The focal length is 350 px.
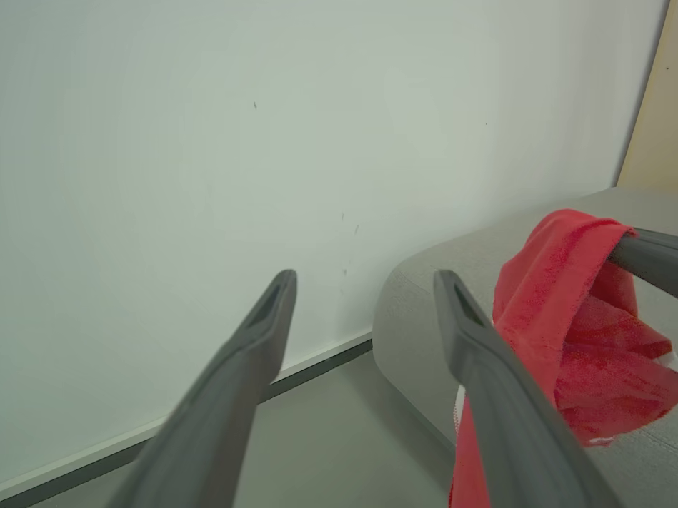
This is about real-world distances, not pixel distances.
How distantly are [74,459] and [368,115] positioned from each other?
0.781m

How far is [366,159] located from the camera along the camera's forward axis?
0.688 metres

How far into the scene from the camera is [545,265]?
20.3 cm

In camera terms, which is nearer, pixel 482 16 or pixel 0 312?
pixel 0 312

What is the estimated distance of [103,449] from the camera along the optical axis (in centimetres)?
58.0

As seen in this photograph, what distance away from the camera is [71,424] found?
21.52 inches

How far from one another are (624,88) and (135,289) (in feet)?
5.121

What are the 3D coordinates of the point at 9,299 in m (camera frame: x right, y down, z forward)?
(-0.428, 0.059, 0.456)

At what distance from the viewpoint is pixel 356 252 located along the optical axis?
753mm

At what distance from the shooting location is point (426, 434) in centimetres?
67.2

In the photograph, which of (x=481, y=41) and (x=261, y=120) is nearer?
(x=261, y=120)

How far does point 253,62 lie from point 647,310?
0.678 m

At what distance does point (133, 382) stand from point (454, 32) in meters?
0.880

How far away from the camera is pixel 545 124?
3.179 feet

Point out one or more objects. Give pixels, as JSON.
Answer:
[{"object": "held garment", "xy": [568, 318]}]

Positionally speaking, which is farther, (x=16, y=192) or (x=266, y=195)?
(x=266, y=195)

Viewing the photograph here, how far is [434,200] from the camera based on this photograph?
82.8 centimetres

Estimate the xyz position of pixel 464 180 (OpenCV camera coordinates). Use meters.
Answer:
(0.321, -0.187, 0.864)
